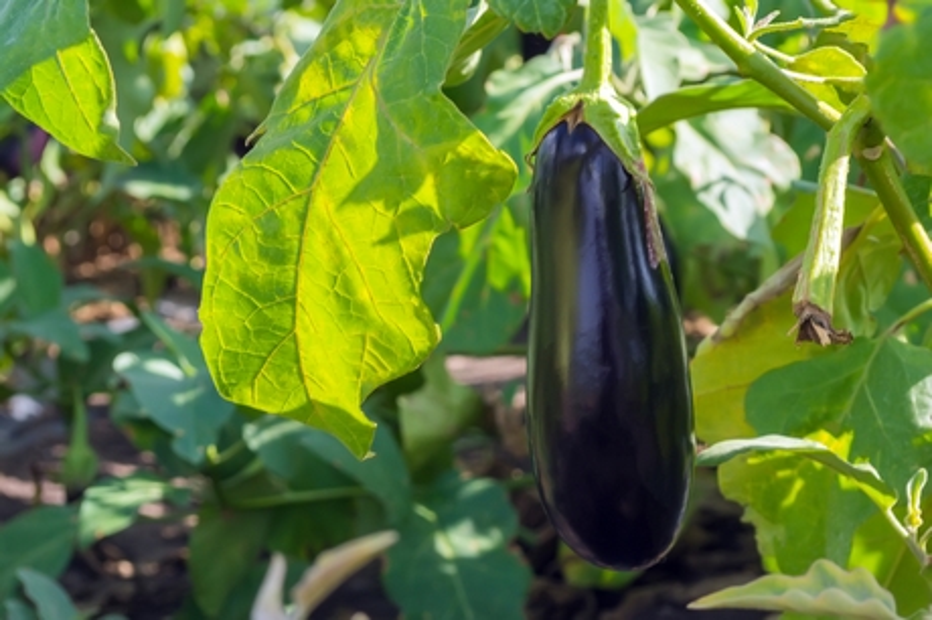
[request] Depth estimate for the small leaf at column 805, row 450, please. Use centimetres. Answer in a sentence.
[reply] The distance between the lens and the small leaf at column 805, row 450 is 81.5 centimetres.
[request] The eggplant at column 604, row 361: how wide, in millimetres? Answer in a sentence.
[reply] The physical width of the eggplant at column 604, row 361 comes out to 63 millimetres.
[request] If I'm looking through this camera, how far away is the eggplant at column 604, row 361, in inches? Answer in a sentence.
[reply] The eggplant at column 604, row 361 has a depth from the camera of 30.7 inches.
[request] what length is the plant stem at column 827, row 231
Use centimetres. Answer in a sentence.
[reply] The longest side of the plant stem at column 827, row 231 is approximately 9.0 centimetres.
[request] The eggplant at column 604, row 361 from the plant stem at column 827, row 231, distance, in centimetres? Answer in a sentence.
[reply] The direct distance between the eggplant at column 604, row 361 and the plant stem at column 827, row 231 works out to 11.0 centimetres.
